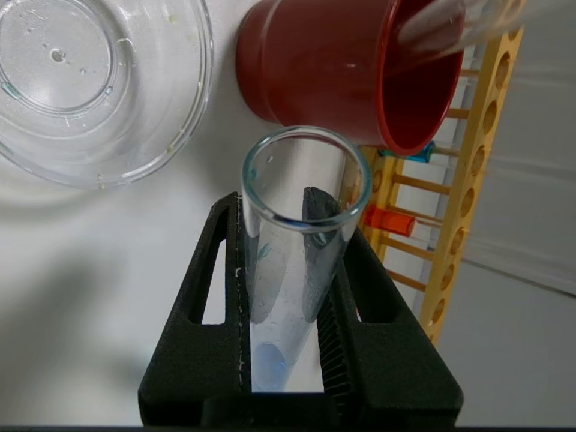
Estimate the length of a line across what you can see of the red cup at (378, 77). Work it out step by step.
Physical size ≈ 11.1 cm
Opposite edges: (237, 77), (457, 77)
Size in the image = 457 − 237 = 220 px
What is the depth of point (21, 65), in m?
0.14
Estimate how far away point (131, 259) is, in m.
0.20
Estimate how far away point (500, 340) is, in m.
0.46
